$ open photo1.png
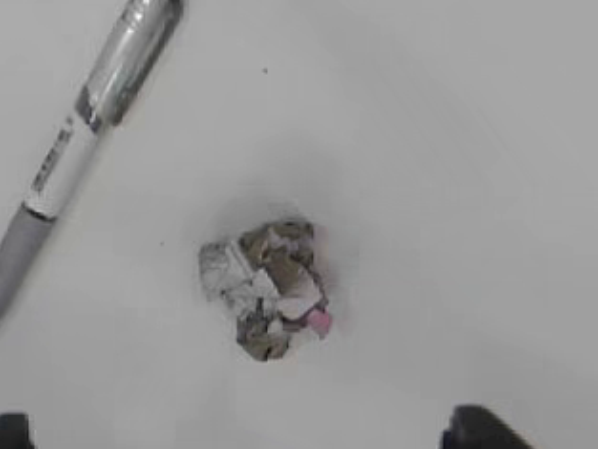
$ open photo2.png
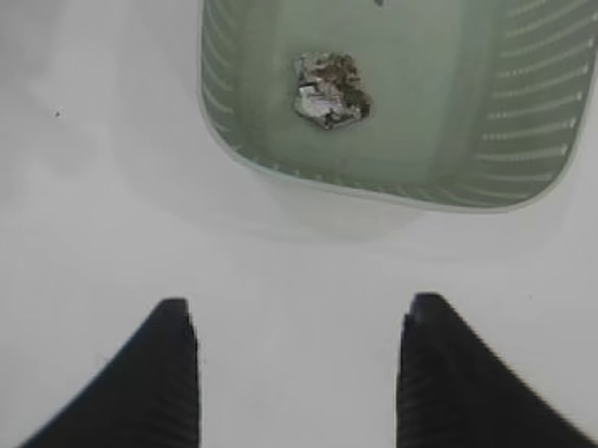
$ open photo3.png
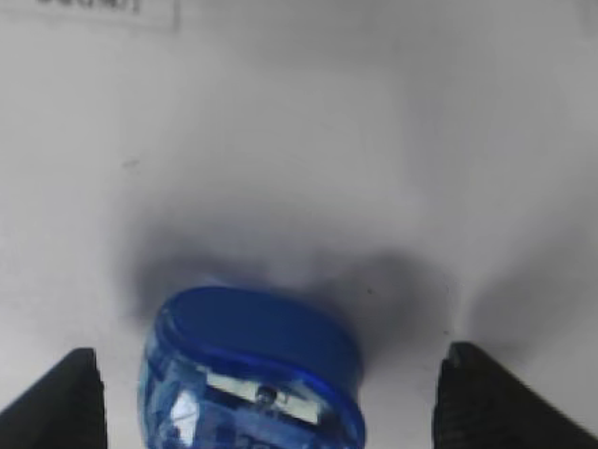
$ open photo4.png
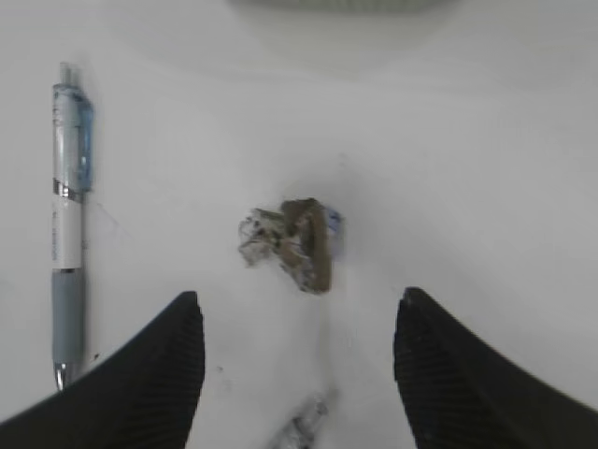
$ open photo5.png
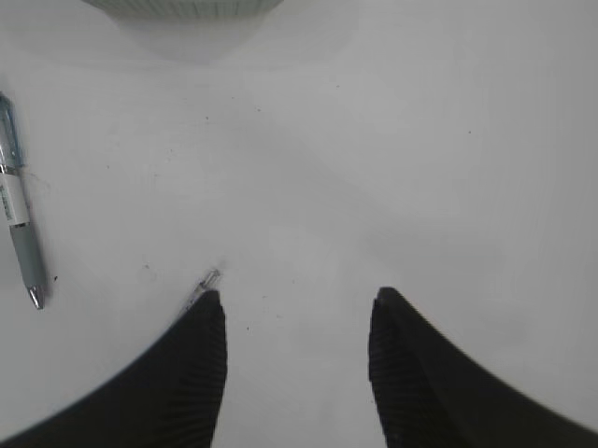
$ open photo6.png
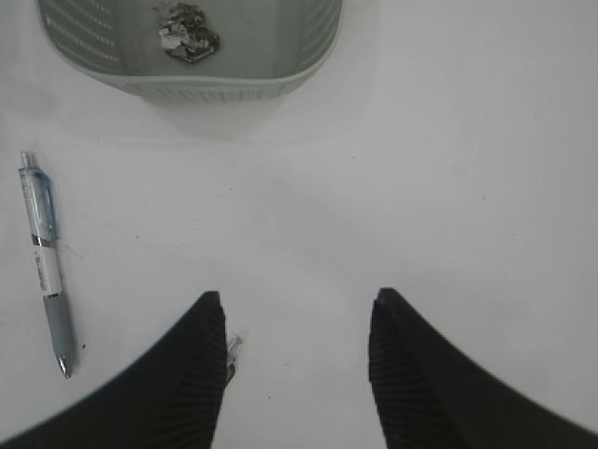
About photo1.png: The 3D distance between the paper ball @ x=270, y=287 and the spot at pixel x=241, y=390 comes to 5.2 cm.
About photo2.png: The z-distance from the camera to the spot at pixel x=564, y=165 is 30.2 cm.
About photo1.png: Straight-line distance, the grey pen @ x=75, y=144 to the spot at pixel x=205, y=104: 4.1 cm.
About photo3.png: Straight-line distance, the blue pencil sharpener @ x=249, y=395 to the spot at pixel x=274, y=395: 0.4 cm.
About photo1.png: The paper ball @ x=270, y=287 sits 26.5 cm from the camera.
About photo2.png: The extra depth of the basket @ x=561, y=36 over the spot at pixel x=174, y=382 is 24.3 cm.
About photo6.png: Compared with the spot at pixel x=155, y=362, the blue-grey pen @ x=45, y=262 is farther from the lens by 21.5 cm.
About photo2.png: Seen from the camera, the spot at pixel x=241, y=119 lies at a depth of 38.2 cm.
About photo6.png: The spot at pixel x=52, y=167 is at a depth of 30.8 cm.
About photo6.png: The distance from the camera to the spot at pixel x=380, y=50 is 33.1 cm.
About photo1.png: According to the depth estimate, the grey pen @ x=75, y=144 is 28.2 cm from the camera.
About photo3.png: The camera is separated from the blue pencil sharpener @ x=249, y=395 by 11.2 cm.
